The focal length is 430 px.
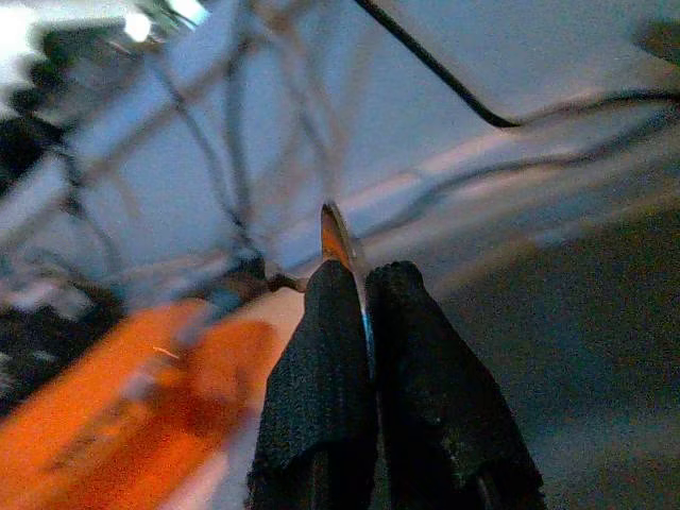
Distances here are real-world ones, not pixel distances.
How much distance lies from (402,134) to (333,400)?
1.022 feet

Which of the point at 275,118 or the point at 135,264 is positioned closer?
the point at 275,118

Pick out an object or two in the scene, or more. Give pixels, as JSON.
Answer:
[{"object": "thin metal utensil", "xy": [335, 235]}]

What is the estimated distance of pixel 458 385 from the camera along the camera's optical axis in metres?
0.062

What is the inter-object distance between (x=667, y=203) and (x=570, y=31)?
12.5 centimetres

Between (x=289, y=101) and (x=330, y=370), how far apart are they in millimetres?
325

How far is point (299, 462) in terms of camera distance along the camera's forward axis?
0.184 ft

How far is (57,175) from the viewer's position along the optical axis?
19.40 inches

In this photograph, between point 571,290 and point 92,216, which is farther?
point 92,216

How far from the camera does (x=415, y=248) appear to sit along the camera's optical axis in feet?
1.125

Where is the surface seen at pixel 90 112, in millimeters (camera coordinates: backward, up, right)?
(-415, 136, -243)

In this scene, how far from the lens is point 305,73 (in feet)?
1.100

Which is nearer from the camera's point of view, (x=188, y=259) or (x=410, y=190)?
(x=410, y=190)

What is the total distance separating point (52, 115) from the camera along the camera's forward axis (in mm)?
404

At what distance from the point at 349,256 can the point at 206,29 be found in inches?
12.63

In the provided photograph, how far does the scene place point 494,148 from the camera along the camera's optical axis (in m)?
0.323

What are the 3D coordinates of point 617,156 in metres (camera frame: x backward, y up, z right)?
(-0.284, 0.063, 0.188)

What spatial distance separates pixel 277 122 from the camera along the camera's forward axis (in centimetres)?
36.8
